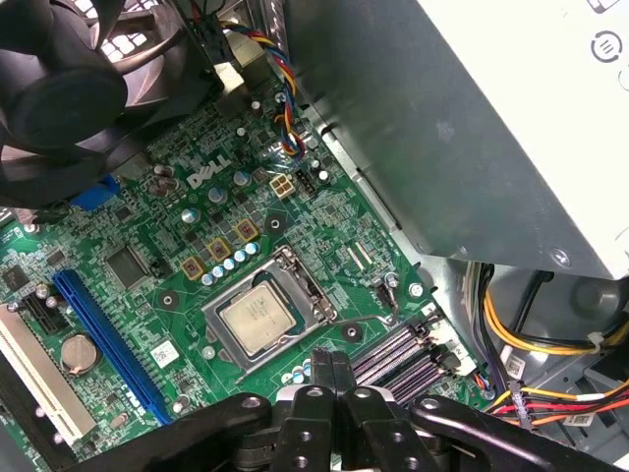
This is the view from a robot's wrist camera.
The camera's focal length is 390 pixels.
Operator: Depth to the green motherboard seen at (147, 212), please. (Unit: cm)
Robot: 22.3
Operator: depth from camera for the grey power supply box seen at (463, 129)
(Unit: cm)
Robot: 9.7
Operator: Give the 3D distance separating the black fan seen at (70, 84) and the spot at pixel (436, 364). (Unit: cm)
Robot: 20.8
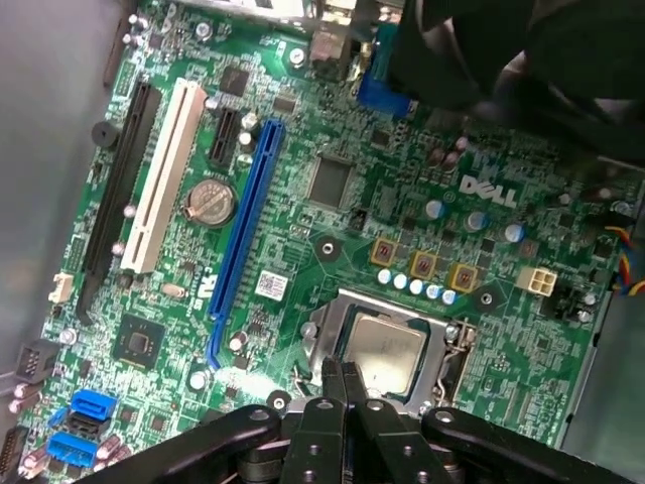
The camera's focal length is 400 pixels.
Operator: Depth to the green motherboard seen at (302, 203), please. (Unit: cm)
Robot: 18.5
Operator: depth from camera for the spot at pixel (261, 378)
(Unit: cm)
Robot: 18.7
Operator: Give the 3D distance separating the green motherboard seen at (302, 203) and the spot at pixel (261, 378). (Unit: cm)
Robot: 8.4
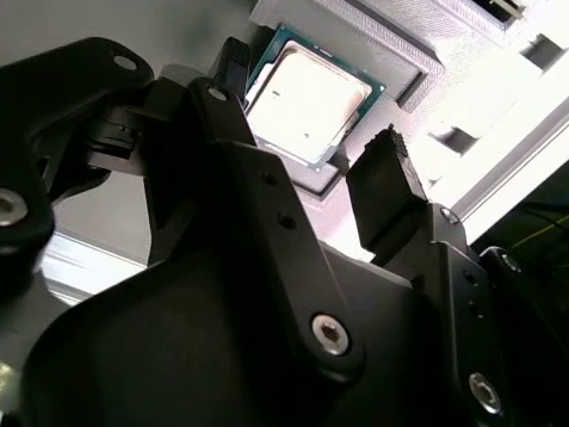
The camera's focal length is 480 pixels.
Operator: Depth to the spot at pixel (210, 313), please. (Unit: cm)
Robot: 7.1
Operator: depth from camera for the cpu seen at (307, 101)
(Unit: cm)
Robot: 14.4
Operator: Give the 3D distance separating the cpu seen at (307, 101) and the spot at pixel (26, 118). (Unit: cm)
Robot: 8.6
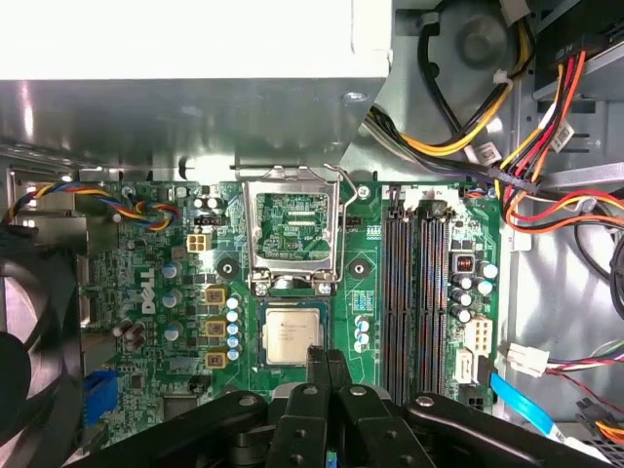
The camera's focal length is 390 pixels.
Operator: Depth to the spot at pixel (221, 130), please. (Unit: cm)
Robot: 12.6
Operator: depth from camera for the spot at pixel (354, 256)
(Unit: cm)
Robot: 22.3
Operator: Give the 3D distance separating the spot at pixel (393, 316) and the cpu seen at (292, 337). (Unit: cm)
Robot: 5.9
